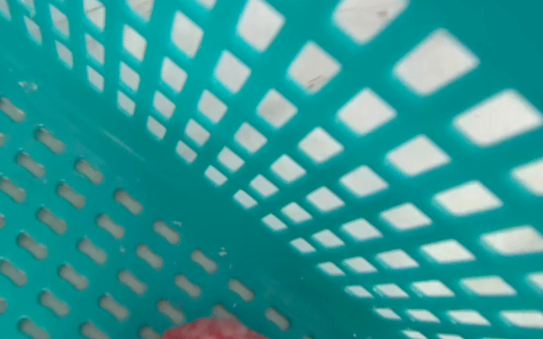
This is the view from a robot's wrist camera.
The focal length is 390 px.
[request] I'm checking: the surface at (218,250) further than 13 inches from the camera? (Y/N)
[reply] N
[request] If you stretched a string from the surface at (187,82) straight to the surface at (144,222), how long would it be? [inches]
[reply] It comes to 2.4 inches.
[request] Please tell me the depth of the surface at (469,98) as seen from the camera. [inches]
[reply] About 2.4 inches.
[request] distance from camera to the surface at (187,82)? [inches]
[reply] About 3.6 inches from the camera.
[request] Which lies at a shorter distance from the camera: the surface at (238,44) or the surface at (513,11)?
[reply] The surface at (513,11) is closer.
[request] What's the depth of the surface at (144,222) in this frame? [inches]
[reply] Estimated at 5.2 inches.
[request] What distance separates the surface at (238,44) from the surface at (218,250)? [inches]
[reply] The distance is about 3.2 inches.
